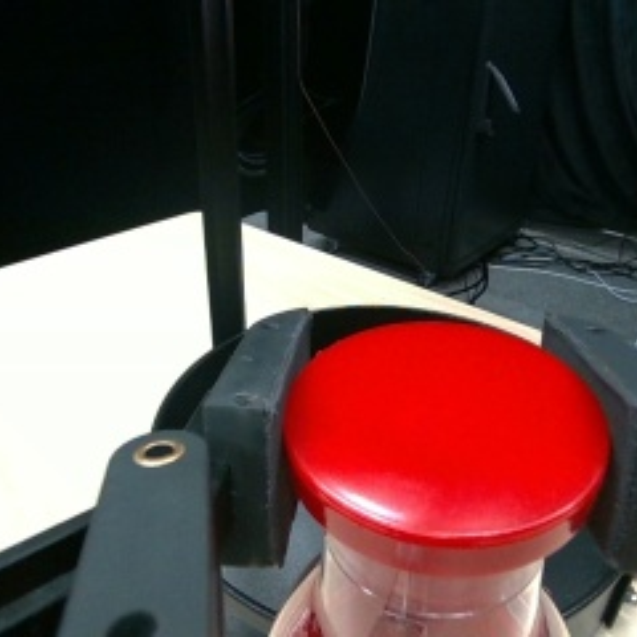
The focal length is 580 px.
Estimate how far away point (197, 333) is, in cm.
44.6
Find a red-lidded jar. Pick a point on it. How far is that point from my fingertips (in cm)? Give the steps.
Where the fingertips would meet: at (418, 351), depth ≈ 11.2 cm
Red-lidded jar: at (447, 431), depth ≈ 7.5 cm
Forward = object depth - fingertip depth = 7.5 - 11.2 = -3.7 cm
Right of the fingertips ≈ 0.1 cm
Down from the fingertips ≈ 0.8 cm
Total distance = √(forward² + right² + down²) = √((-3.7)² + 0.1² + 0.8²) = 3.8 cm
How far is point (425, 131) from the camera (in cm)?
162.4
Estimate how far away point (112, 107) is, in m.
1.308
